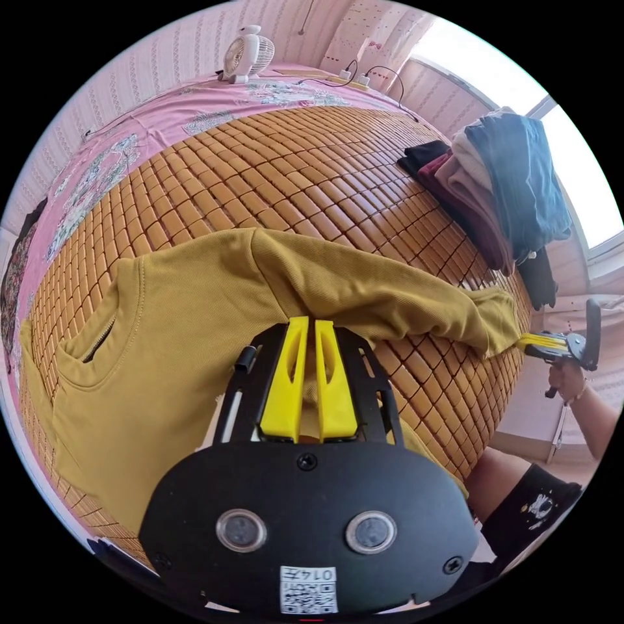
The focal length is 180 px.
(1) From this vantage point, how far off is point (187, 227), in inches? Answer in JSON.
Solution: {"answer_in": 6.6}
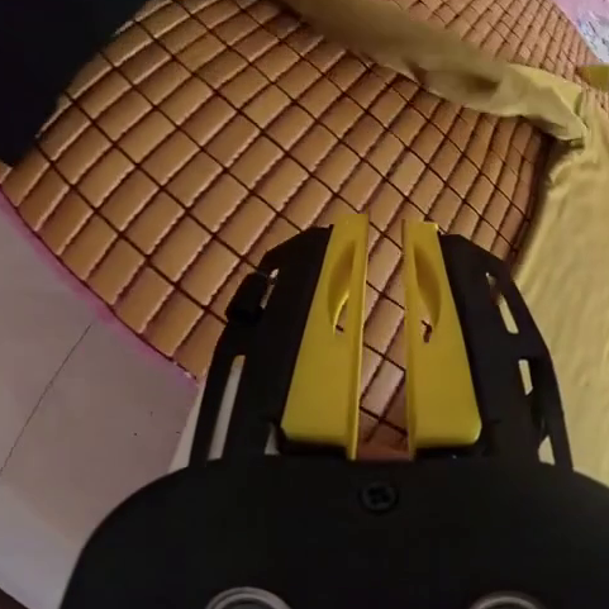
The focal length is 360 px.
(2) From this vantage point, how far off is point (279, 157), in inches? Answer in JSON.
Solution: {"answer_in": 9.8}
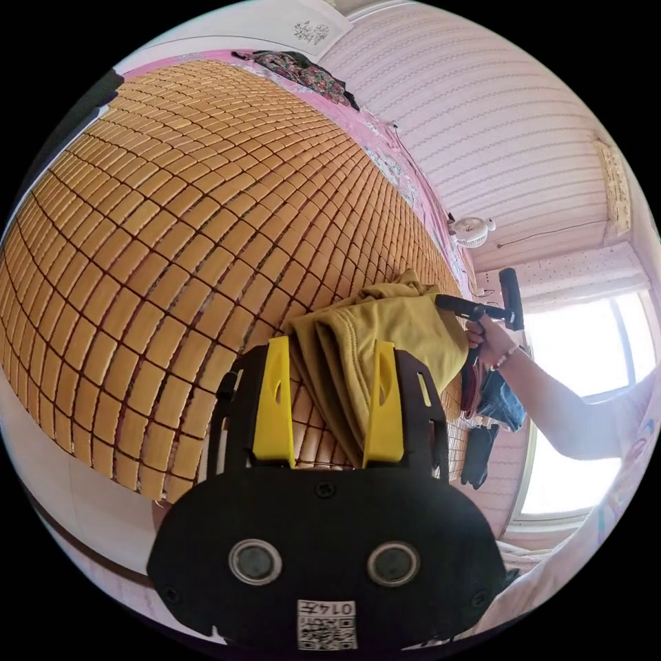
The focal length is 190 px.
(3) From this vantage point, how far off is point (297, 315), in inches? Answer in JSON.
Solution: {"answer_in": 8.1}
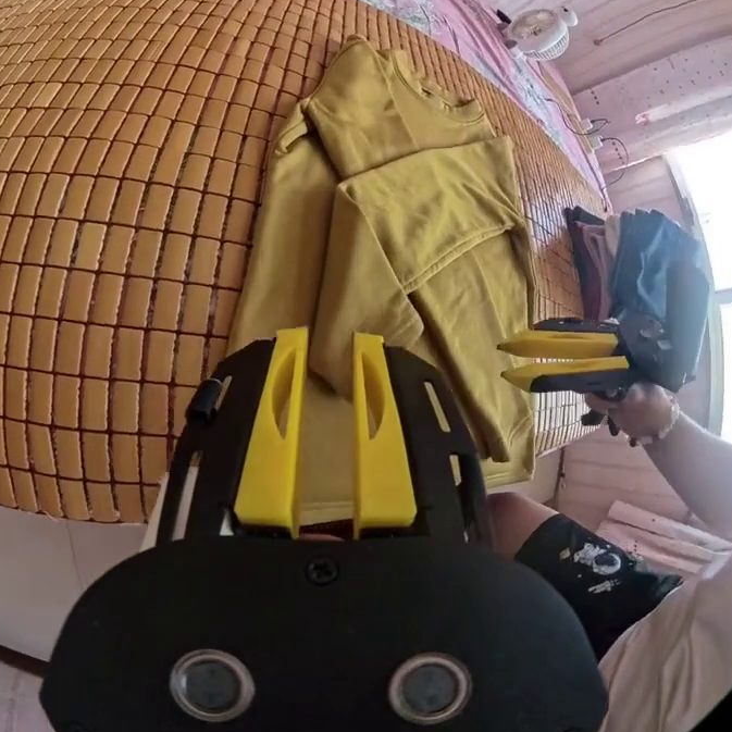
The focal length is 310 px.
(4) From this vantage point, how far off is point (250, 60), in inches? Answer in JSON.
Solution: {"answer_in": 8.7}
